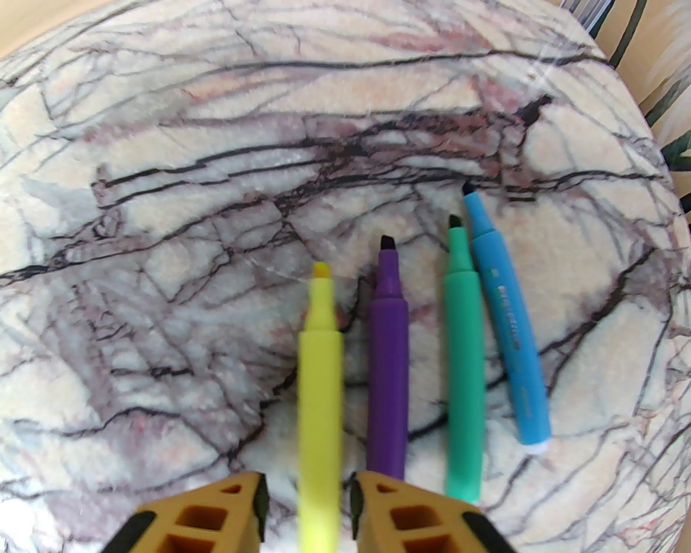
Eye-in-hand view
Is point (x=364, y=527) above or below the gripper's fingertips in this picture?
below
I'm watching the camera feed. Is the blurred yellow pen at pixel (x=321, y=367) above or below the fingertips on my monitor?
above
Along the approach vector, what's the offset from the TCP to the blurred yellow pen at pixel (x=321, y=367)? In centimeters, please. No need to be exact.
4
